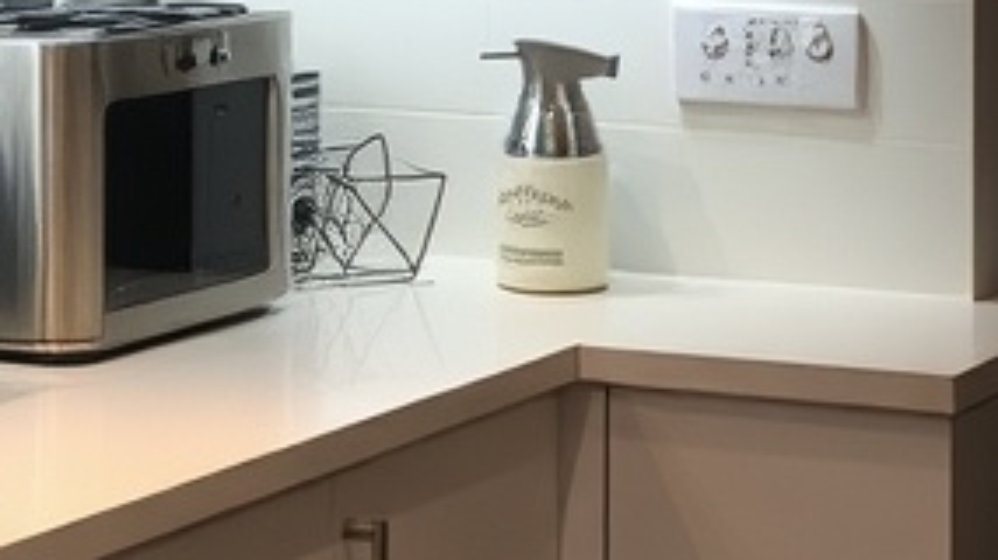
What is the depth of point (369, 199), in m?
3.81
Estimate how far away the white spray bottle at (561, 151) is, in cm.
358.4
